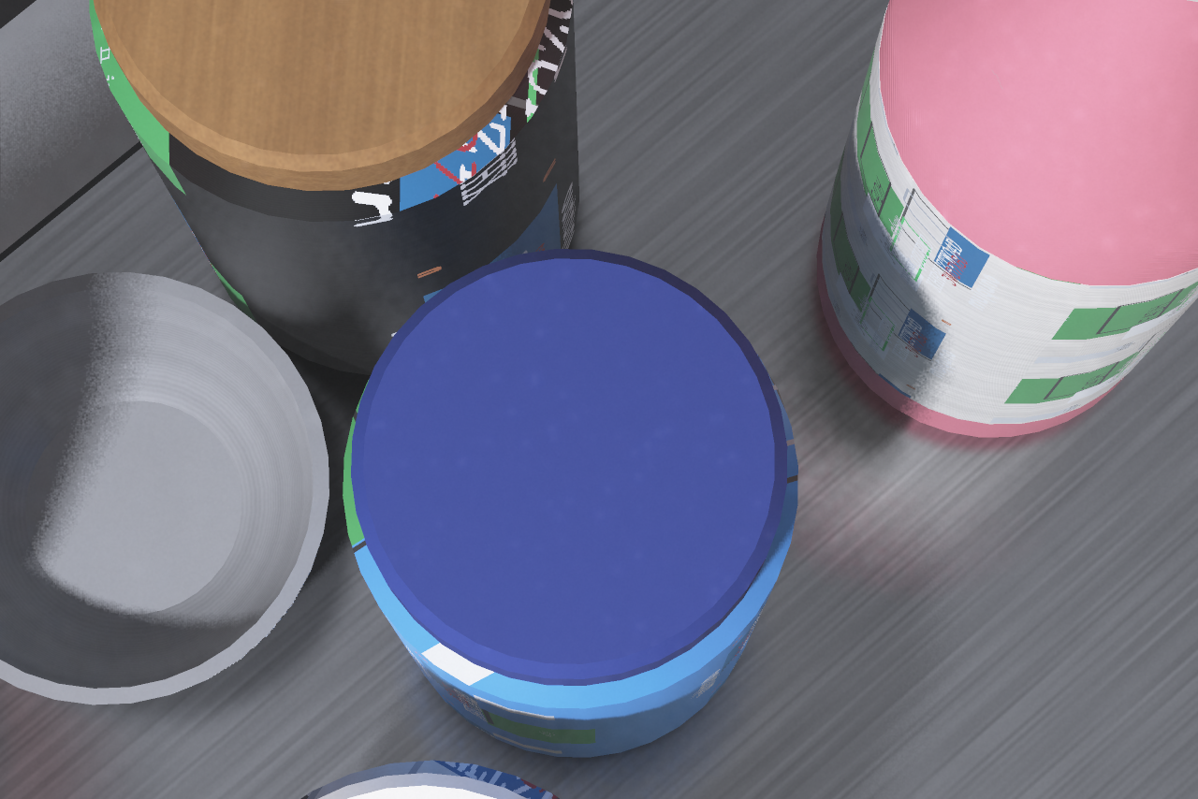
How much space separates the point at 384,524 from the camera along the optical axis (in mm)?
419

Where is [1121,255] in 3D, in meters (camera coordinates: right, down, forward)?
(0.076, -0.021, 0.415)

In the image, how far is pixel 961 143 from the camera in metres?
0.411

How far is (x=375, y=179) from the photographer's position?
0.432 meters

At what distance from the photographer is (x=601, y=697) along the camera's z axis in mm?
433

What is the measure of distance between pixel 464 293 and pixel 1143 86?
105 millimetres

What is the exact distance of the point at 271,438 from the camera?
55.2 centimetres

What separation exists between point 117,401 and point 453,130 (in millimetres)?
159

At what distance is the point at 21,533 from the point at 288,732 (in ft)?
0.212

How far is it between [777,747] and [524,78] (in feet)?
0.549

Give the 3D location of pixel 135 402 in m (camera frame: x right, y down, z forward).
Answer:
(-0.091, 0.001, 0.561)

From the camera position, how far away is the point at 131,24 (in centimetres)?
42.6

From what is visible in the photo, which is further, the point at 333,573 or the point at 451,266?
the point at 333,573

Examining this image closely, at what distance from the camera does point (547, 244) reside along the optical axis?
1.737 feet

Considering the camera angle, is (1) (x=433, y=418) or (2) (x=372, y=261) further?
(2) (x=372, y=261)

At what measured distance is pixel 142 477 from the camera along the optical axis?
0.558 metres

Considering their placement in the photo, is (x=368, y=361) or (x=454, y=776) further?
(x=368, y=361)
